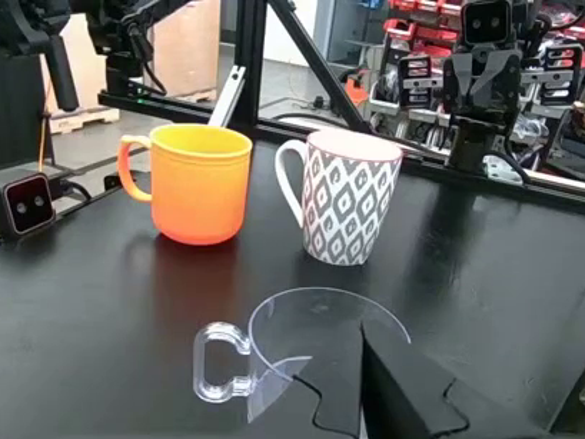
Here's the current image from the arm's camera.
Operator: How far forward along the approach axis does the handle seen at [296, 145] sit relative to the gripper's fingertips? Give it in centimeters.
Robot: 31.8
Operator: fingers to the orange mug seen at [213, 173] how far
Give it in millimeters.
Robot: 291
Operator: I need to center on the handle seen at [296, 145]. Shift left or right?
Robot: left
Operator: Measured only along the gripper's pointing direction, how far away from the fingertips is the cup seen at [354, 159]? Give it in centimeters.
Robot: 27.2
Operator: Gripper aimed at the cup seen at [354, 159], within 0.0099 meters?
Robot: no
